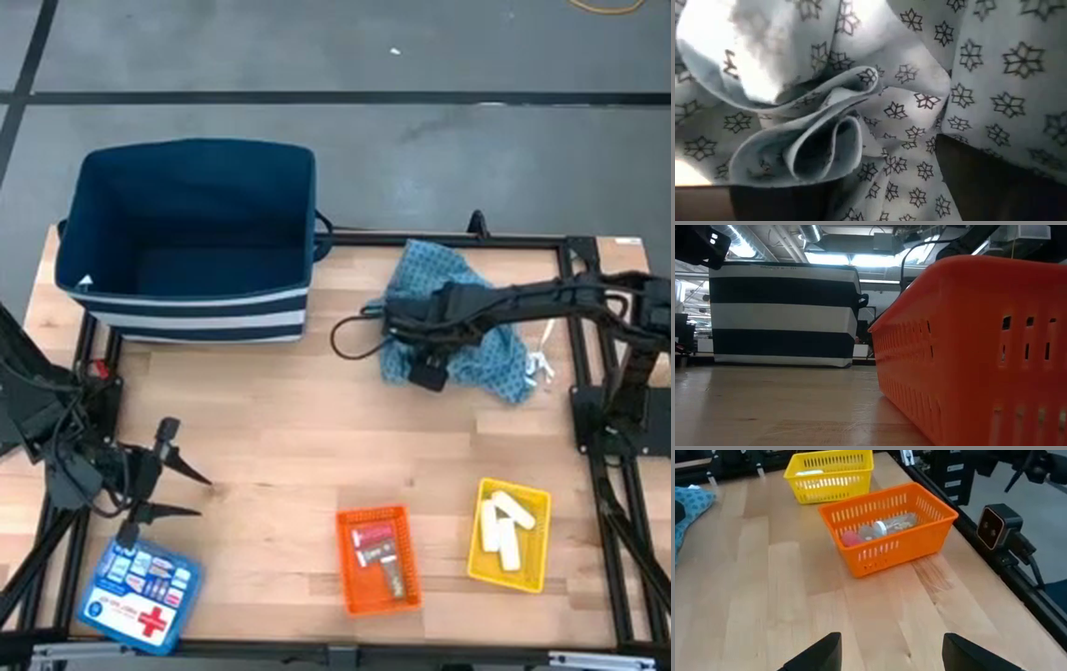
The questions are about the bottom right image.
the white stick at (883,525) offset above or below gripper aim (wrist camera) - up by 15 millimeters
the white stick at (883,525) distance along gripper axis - 317 millimeters
